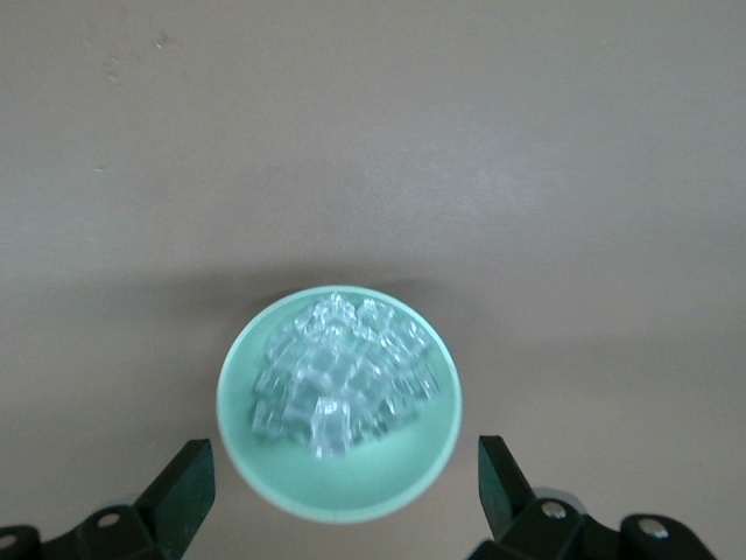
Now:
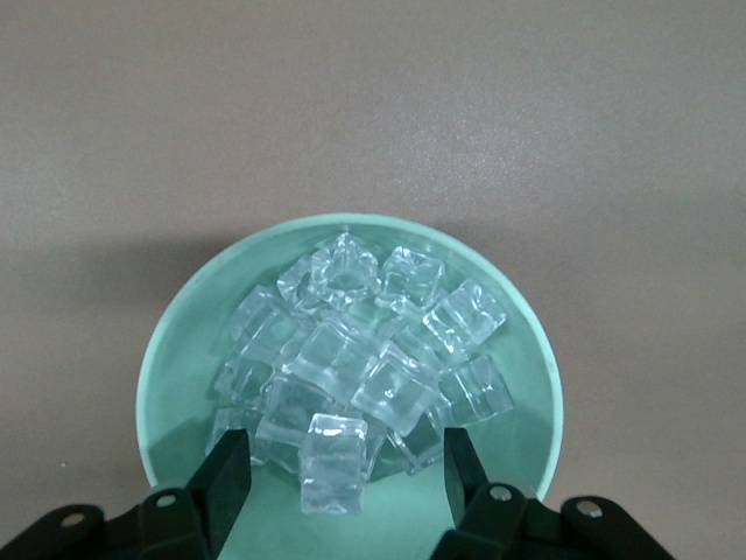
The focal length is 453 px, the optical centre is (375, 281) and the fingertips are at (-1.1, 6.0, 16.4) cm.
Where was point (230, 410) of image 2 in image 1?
[265, 402]
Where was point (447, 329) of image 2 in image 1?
[396, 349]
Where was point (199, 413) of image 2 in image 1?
[247, 404]
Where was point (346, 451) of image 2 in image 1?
[337, 421]
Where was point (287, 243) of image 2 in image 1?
[301, 300]
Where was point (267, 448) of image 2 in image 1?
[290, 424]
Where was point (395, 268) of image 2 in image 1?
[364, 314]
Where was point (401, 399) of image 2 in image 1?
[371, 392]
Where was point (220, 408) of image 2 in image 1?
[259, 401]
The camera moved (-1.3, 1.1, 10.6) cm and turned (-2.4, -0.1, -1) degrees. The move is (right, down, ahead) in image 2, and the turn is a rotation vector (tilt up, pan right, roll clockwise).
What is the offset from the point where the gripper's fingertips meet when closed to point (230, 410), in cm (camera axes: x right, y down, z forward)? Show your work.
In image 1: (265, 402)
Lens distortion: small
Corrected for the turn = (265, 402) rotated by (2.4, 0.1, 1) degrees = (265, 380)
Shift in x = 265 - 230 = 35 px
Pixels from centre = 265 - 375 = -110 px
Depth = (focal length × move right - pixels from centre × move ahead) / shift = (453 × (-1.3) - (-110) × 10.6) / 35 = (-588.9 - (-1166)) / 35 = 577.1 / 35 = 16.5 cm
Right of the camera = (x - centre x) × depth / focal length = (230 - 375) × 16.5 / 453 = -5.3 cm
Down from the camera = (y - centre y) × depth / focal length = (410 - 281) × 16.5 / 453 = 4.7 cm
From the fingertips = (right, down, depth) - fingertips = (-5.3, 4.7, 16.5) - (-1.1, 6.0, 16.4) = (-4.2, -1.3, 0.1) cm
Would closing now pinch that exact spot? maybe
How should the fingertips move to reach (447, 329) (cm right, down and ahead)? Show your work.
In image 1: (396, 349)
Lens distortion: small
Corrected for the turn = (396, 349) rotated by (2.4, 0.1, 1) degrees = (396, 330)
Shift in x = 396 - 447 = -51 px
Pixels from centre = 396 - 375 = 21 px
Depth = (focal length × move right - pixels from centre × move ahead) / shift = (453 × (-1.3) - 21 × 10.6) / (-51) = (-588.9 - 222.6) / (-51) = -811.5 / (-51) = 15.9 cm
Right of the camera = (x - centre x) × depth / focal length = (447 - 375) × 15.9 / 453 = 2.5 cm
Down from the camera = (y - centre y) × depth / focal length = (329 - 281) × 15.9 / 453 = 1.7 cm
From the fingertips = (right, down, depth) - fingertips = (2.5, 1.7, 15.9) - (-1.1, 6.0, 16.4) = (3.6, -4.3, -0.5) cm
Would closing now pinch that exact spot? no
